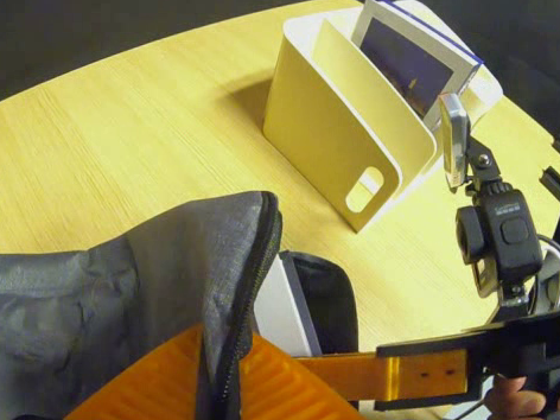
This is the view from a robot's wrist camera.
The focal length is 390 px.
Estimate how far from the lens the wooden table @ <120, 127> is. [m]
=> Close to 0.483 meters.
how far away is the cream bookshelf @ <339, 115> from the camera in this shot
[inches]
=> Estimated at 15.9 inches.
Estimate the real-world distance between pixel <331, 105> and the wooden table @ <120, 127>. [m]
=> The distance is about 0.291 meters.
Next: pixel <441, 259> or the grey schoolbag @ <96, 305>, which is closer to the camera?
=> That would be the grey schoolbag @ <96, 305>.
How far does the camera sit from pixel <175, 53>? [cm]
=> About 58.9 centimeters from the camera.
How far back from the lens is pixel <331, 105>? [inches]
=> It's 15.8 inches away.
